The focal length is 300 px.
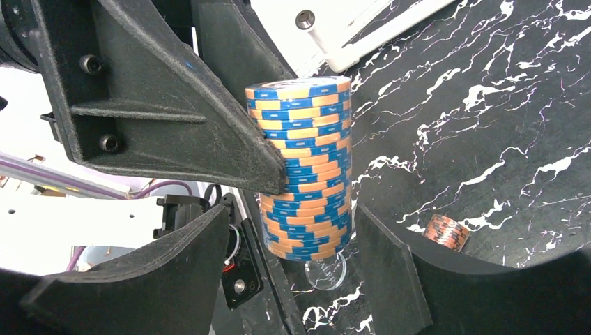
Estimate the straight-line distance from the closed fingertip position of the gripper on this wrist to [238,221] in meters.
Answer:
0.407

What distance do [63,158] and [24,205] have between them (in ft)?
1.201

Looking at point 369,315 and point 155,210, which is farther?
point 155,210

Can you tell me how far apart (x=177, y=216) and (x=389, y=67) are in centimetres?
39.3

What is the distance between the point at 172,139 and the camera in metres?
0.114

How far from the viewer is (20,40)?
0.139 m

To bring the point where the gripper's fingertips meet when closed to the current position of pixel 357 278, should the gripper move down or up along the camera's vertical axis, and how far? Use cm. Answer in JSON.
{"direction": "down", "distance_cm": 11.8}

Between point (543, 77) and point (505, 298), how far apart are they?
41.8 centimetres

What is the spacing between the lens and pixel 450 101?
40.4 cm

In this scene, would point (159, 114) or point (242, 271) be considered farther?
point (242, 271)

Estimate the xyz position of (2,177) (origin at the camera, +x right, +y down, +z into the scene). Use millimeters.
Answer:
(-572, 14, 583)

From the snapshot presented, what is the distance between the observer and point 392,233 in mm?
101

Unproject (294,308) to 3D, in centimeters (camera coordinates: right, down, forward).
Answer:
(-0.2, 19.2, 42.1)

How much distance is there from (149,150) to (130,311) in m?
0.075

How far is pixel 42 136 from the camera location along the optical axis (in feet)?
1.960

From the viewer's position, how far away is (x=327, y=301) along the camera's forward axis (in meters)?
0.390

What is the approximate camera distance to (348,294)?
379 mm

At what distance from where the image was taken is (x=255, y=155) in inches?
4.04

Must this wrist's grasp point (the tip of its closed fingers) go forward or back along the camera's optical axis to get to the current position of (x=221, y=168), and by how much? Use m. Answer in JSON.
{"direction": "back", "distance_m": 0.039}

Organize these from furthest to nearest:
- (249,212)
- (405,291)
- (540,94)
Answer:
1. (249,212)
2. (540,94)
3. (405,291)

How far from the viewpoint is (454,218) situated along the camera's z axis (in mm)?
346

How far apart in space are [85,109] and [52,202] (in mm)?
339

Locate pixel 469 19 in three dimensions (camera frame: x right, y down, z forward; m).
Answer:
(0.253, -0.221, 0.437)

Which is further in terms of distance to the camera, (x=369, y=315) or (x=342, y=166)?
(x=369, y=315)

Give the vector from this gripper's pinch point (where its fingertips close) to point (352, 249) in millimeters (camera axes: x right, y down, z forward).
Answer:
(77, 85, 250)

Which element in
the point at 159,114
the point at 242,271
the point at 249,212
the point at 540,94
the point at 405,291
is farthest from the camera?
the point at 249,212

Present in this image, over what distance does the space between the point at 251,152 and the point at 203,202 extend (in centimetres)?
36.3
